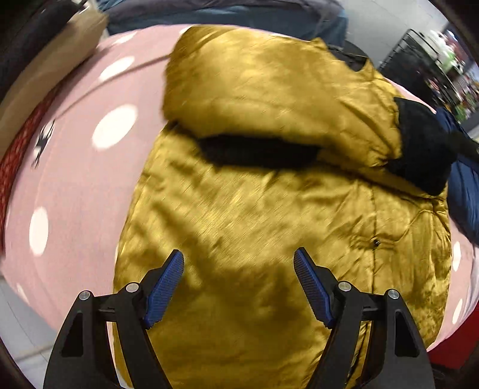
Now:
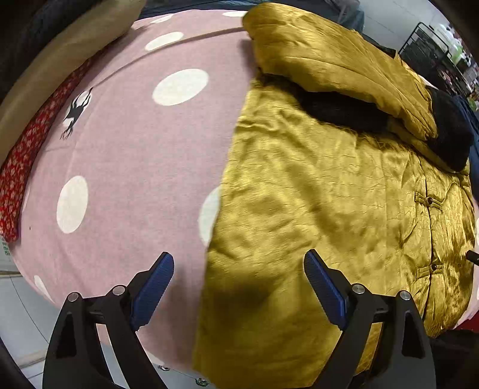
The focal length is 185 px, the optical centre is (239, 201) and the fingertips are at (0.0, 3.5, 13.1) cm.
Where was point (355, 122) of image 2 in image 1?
[266, 160]
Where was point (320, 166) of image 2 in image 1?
[206, 220]
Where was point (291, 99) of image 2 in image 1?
[189, 145]
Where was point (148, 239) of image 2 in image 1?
[84, 268]
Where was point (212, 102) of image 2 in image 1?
[134, 145]
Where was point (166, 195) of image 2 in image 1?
[94, 234]
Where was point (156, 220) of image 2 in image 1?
[88, 254]
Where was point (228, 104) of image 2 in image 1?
[143, 149]
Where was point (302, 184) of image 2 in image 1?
[185, 239]
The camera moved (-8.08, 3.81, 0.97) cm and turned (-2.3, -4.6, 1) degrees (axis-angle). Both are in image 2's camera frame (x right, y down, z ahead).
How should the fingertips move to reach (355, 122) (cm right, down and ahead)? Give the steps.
Match in image 1: (266, 160)
Lens distortion: too large to triangulate
Depth by eye ≈ 14.5 cm
Right of the camera ≈ 11.6 cm
Down from the camera ≈ -7.9 cm
From the fingertips = (right, down, depth) − fingertips = (11.6, -7.9, 14.5) − (0.0, 3.5, 13.1) = (11.6, -11.4, 1.4) cm
Is that point where the fingertips would close? no
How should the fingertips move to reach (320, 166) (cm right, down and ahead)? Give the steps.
Match in image 1: (206, 220)
Lens distortion: small
Without the rotation = (206, 220) rotated by (2.3, 4.6, -1) degrees = (221, 213)
Parallax in x = 221 − 320 = -99 px
Pixels from centre = 221 − 239 = -18 px
Depth = (focal length × move right − pixels from centre × move ahead) ÷ parallax = (185 × (-8.08) − (-18) × 0.97) ÷ (-99) = (-1494.8 − (-17.46)) ÷ (-99) = -1477.34 ÷ (-99) = 14.9 cm
Right of the camera ≈ 7.0 cm
Down from the camera ≈ -3.0 cm
From the fingertips = (right, down, depth) − fingertips = (7.0, -3.0, 14.9) − (0.0, 3.5, 13.1) = (7.0, -6.5, 1.8) cm
Is that point where the fingertips would close? no
